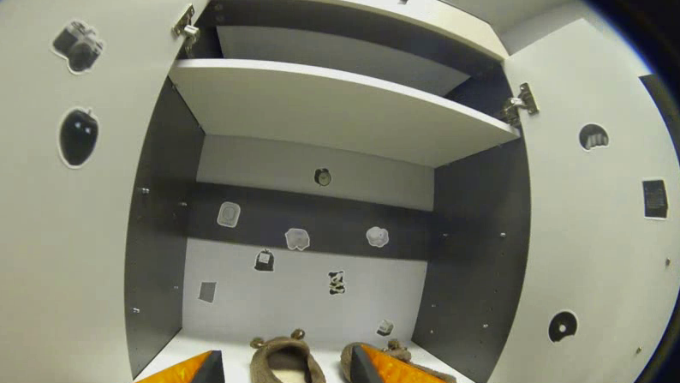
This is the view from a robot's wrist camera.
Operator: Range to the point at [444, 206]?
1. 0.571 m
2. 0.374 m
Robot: 1. 0.571 m
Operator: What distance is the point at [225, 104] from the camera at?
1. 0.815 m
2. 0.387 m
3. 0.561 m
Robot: 2. 0.387 m
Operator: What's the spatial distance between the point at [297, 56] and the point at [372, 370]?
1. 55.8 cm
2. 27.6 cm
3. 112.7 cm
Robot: 1. 55.8 cm
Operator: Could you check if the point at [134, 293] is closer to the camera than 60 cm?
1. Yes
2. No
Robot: 1. Yes
